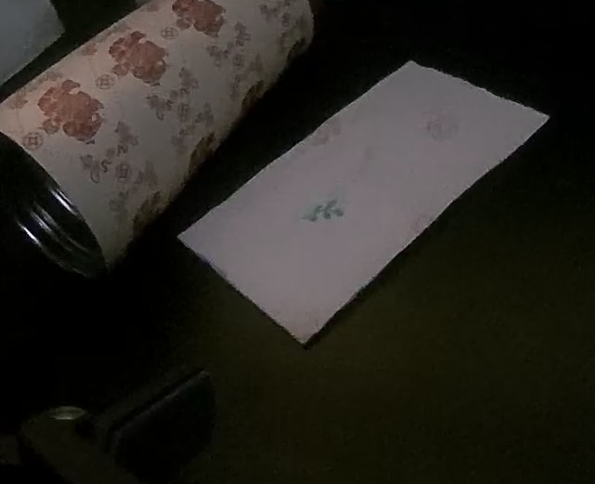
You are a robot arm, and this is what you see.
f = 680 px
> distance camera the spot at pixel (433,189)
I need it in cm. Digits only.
29.2
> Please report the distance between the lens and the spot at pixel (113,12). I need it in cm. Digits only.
49.8
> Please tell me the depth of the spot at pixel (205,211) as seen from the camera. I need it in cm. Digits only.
32.8
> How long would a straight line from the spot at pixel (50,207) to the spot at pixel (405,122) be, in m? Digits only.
0.170
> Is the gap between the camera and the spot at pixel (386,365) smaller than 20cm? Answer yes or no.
No
